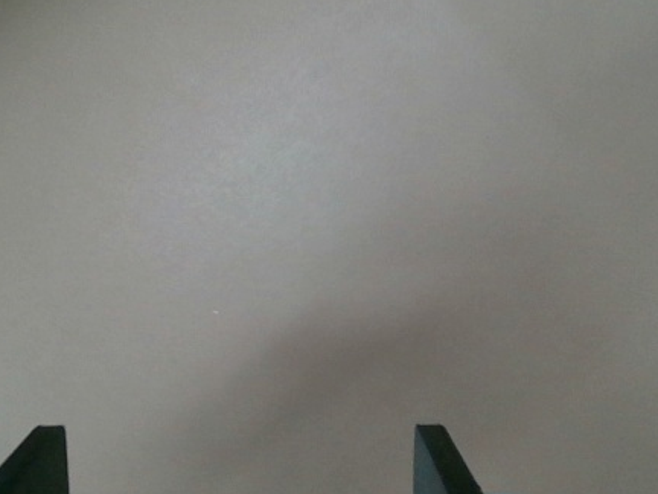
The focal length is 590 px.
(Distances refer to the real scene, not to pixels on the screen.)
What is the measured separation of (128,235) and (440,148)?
0.223 metres

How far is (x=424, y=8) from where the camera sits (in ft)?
1.336

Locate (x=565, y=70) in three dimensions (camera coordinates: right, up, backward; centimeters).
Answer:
(16.0, 12.0, -40.8)

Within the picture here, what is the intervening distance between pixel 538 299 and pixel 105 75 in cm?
33.9

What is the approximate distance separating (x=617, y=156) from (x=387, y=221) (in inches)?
6.29

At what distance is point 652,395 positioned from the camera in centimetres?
40.8

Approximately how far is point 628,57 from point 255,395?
1.118 feet

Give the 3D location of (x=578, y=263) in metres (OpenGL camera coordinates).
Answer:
(0.165, -0.010, -0.409)

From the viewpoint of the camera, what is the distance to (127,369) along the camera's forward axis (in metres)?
0.398

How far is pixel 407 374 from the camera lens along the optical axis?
1.327 ft

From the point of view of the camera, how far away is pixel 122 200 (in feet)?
1.326

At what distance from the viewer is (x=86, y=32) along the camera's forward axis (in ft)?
1.343

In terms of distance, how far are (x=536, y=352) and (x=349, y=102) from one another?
8.23 inches

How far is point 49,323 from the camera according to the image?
15.67 inches

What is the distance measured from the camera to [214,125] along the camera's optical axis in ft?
1.337

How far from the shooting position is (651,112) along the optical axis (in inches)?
16.11

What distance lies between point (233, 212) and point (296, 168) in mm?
53

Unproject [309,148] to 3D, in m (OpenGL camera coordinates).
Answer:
(-0.014, 0.068, -0.406)
